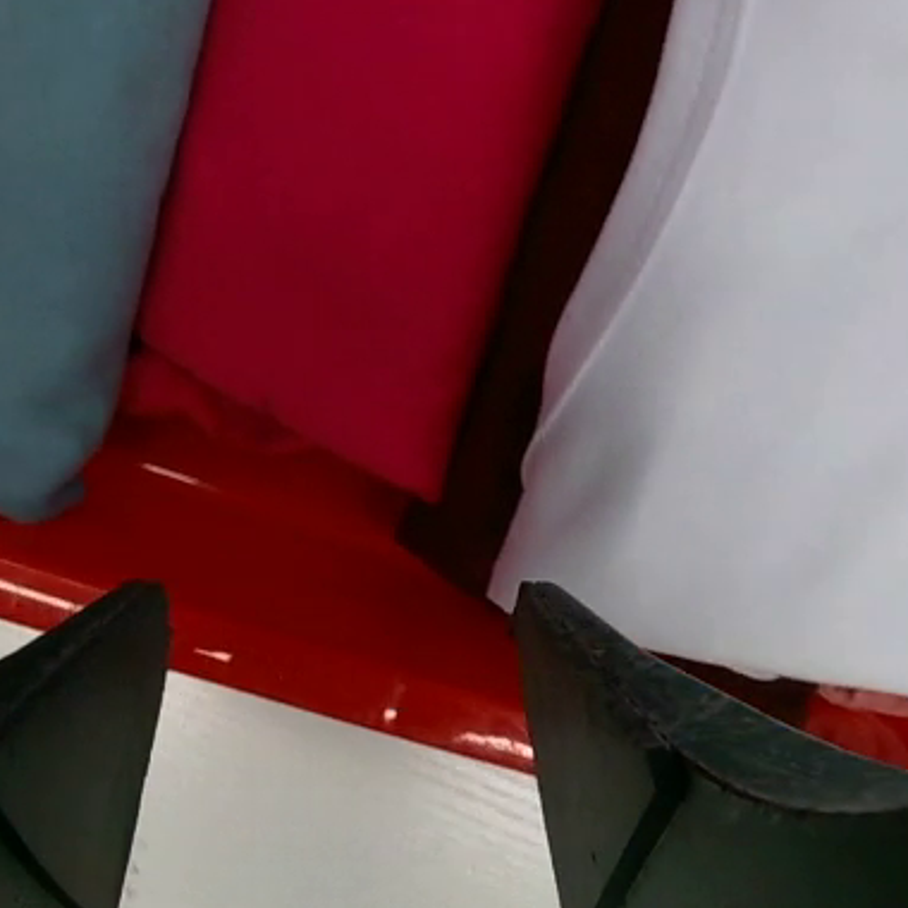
Tell me how far into the scene the white cloth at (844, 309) sits, measured from the camera. [millimetres]
168
sideways move needed to align with the white cloth? [millimetres] Count right as positive.
90
